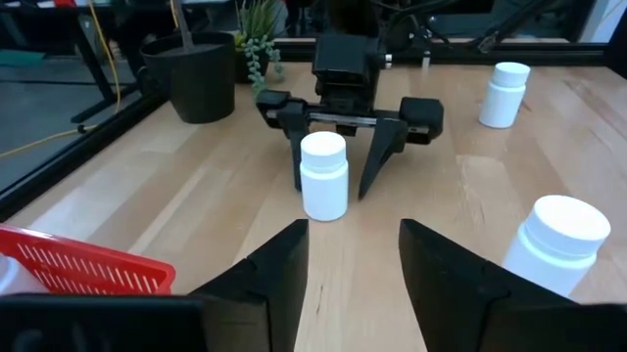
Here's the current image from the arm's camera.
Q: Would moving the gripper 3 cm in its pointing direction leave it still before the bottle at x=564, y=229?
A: yes
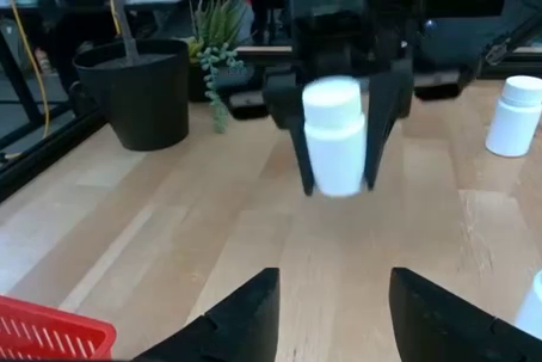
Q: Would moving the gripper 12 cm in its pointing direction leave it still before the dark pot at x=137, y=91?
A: yes
